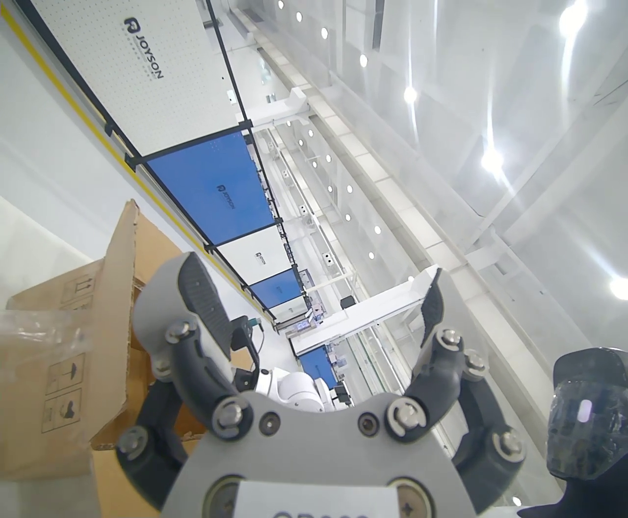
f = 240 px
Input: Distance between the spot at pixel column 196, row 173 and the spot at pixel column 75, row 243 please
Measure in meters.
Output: 1.46 m
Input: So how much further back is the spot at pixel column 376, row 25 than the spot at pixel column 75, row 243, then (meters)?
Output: 3.48 m
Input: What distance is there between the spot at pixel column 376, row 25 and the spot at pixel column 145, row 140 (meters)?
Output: 5.44 m
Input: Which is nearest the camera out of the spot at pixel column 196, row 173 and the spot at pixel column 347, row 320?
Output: the spot at pixel column 196, row 173
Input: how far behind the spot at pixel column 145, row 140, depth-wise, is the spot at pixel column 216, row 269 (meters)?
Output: 1.37 m
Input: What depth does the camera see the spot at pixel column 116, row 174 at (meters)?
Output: 1.79 m
